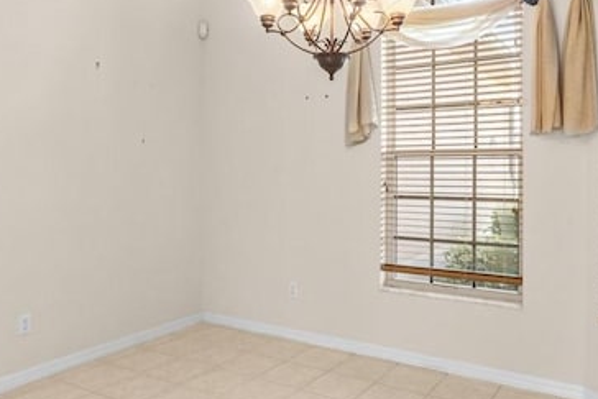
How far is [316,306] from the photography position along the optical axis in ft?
12.5

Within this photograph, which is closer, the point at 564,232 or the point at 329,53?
the point at 329,53

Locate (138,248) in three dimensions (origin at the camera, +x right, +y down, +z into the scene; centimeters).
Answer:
(-116, 35, 389)

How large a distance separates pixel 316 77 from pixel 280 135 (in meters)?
0.51

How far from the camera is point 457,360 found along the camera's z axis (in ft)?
10.7

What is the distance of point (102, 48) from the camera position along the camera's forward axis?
3.55 metres

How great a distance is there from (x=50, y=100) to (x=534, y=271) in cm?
306

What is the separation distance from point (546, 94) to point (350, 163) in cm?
132

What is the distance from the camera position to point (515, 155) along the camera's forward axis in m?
3.07

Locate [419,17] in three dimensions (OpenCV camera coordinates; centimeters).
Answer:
(75, -113, 318)

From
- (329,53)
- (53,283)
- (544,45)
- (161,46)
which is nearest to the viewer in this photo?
(329,53)

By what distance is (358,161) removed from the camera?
3.57 m

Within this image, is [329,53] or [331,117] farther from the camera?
[331,117]

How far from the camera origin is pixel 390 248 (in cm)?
355

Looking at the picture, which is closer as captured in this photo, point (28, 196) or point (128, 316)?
point (28, 196)

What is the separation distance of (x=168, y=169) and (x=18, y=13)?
145cm

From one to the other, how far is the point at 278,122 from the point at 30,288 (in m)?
1.96

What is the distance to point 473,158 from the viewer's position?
10.5 feet

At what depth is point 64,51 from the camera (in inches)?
131

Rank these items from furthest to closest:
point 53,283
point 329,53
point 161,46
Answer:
point 161,46 → point 53,283 → point 329,53

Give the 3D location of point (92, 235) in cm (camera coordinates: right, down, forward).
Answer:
(-137, 24, 356)

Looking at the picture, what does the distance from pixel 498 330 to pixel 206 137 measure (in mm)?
2634

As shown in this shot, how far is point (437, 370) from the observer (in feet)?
10.9
